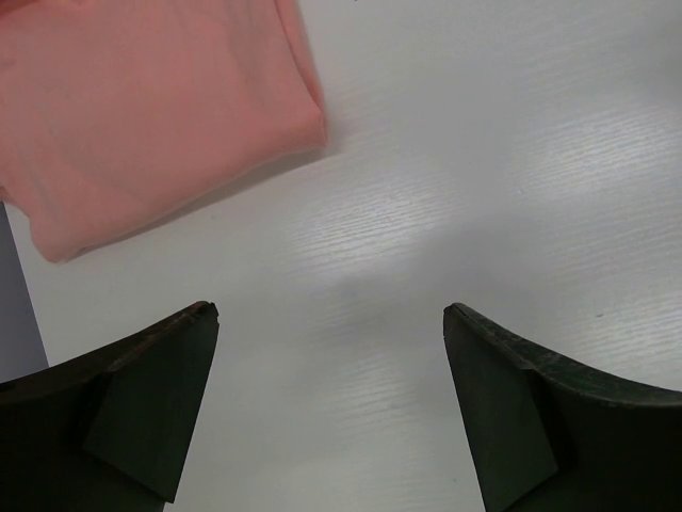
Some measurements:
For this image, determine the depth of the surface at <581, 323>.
226 millimetres
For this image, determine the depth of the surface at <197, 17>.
220 millimetres
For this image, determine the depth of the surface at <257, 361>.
266 millimetres
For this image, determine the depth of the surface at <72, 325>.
292 millimetres
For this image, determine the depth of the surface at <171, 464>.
112 millimetres
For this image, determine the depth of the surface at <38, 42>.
238 millimetres
